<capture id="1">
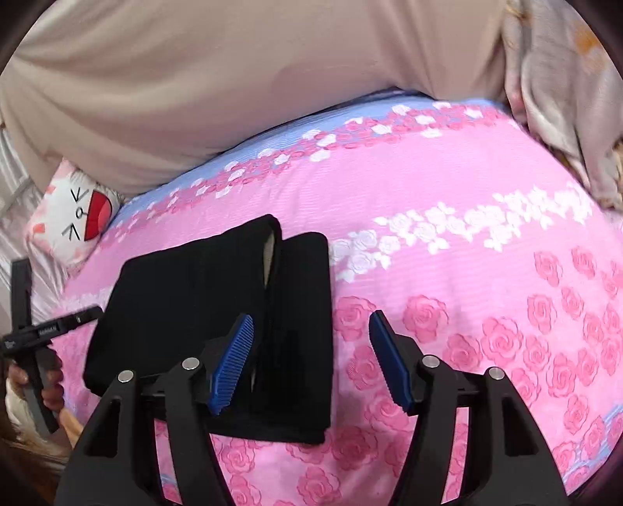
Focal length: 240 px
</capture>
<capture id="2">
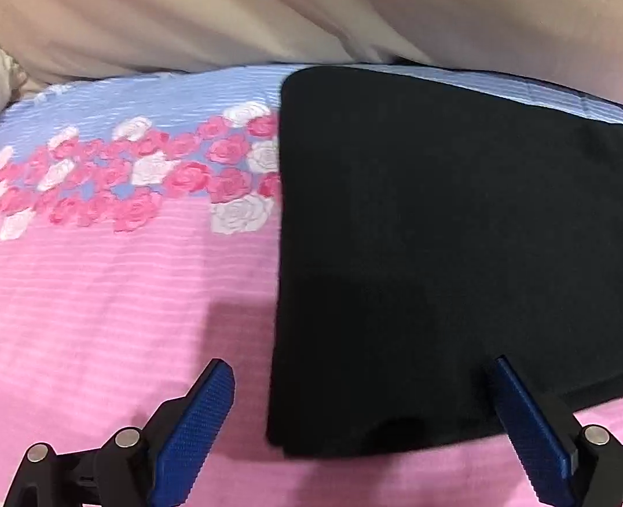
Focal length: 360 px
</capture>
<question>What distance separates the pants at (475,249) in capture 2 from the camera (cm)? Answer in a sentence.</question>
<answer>The depth at the pants at (475,249) in capture 2 is 13.8 cm.</answer>
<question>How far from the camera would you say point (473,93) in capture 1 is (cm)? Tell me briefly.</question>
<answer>The depth at point (473,93) in capture 1 is 31.9 cm.</answer>
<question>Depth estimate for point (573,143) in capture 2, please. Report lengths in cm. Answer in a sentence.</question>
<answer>The distance from the camera to point (573,143) in capture 2 is 16.8 cm.</answer>
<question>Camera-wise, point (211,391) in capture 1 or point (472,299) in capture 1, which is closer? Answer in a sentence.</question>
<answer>Of the two, point (211,391) in capture 1 and point (472,299) in capture 1, the one nearest the camera is point (211,391) in capture 1.</answer>
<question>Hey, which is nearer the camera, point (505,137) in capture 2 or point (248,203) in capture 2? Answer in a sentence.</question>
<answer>Between point (505,137) in capture 2 and point (248,203) in capture 2, the one closer to the camera is point (505,137) in capture 2.</answer>
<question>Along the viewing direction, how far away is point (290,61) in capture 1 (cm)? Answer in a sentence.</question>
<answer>From the lens, point (290,61) in capture 1 is about 32.2 cm away.</answer>
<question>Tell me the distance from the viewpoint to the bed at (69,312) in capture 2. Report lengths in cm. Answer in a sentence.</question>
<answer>The picture puts the bed at (69,312) in capture 2 at a depth of 16.4 cm.</answer>
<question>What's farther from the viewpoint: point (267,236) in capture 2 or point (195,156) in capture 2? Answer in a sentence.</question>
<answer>Of the two, point (267,236) in capture 2 and point (195,156) in capture 2, the farther is point (195,156) in capture 2.</answer>
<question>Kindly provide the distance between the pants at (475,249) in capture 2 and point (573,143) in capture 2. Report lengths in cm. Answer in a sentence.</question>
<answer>Taking depth into account, the pants at (475,249) in capture 2 and point (573,143) in capture 2 are 11.6 cm apart.</answer>
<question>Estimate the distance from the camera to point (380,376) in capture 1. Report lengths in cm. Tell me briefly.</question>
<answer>Point (380,376) in capture 1 sits 13.9 cm from the camera.</answer>
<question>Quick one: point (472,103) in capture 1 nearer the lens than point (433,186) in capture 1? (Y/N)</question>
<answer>N</answer>
